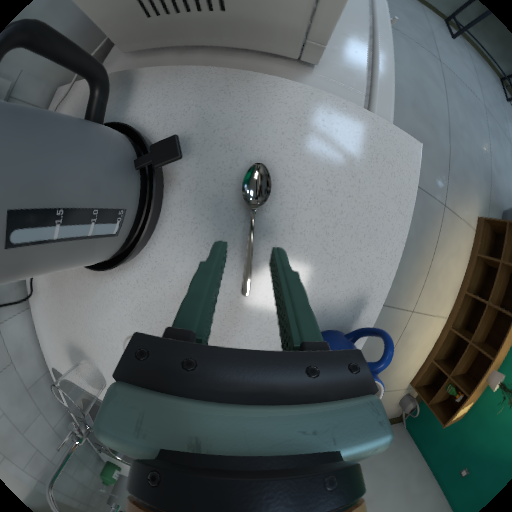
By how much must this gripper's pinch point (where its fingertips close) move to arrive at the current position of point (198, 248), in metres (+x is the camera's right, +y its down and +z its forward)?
(-0.055, -0.006, 0.044)

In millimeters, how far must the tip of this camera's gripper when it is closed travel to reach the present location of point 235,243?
47

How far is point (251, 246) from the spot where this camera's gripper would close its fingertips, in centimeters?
3.5

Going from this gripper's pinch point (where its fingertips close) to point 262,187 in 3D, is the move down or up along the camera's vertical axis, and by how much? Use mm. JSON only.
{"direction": "up", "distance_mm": 66}

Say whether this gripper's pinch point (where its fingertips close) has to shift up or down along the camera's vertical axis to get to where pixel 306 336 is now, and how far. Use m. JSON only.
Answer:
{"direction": "down", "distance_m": 0.036}

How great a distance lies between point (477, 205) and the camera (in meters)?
1.05

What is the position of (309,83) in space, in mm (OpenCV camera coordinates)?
(80, -259, 223)

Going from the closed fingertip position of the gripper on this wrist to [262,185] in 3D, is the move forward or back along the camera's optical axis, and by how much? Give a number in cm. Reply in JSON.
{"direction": "forward", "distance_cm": 2.8}

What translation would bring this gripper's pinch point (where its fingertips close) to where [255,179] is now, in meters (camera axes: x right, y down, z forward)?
(0.005, -0.075, 0.027)

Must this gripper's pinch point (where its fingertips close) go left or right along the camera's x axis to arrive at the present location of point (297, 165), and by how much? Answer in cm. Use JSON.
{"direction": "right", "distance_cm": 4.9}

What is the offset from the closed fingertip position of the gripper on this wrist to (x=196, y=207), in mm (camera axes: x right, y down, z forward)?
(-56, -48, 35)

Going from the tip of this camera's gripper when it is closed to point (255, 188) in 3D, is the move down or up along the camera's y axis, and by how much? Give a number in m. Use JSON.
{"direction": "up", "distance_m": 0.066}

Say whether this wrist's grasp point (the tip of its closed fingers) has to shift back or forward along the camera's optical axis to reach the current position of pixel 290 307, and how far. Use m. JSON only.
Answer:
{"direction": "back", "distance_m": 0.070}

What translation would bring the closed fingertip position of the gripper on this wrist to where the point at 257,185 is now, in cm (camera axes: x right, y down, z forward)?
(0.7, -6.9, 2.9)

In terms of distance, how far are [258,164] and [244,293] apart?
135 mm

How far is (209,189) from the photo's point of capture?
0.656ft

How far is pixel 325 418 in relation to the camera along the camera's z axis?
3.9 centimetres

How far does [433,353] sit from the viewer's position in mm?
1286

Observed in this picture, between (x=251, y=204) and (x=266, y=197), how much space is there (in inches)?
0.64
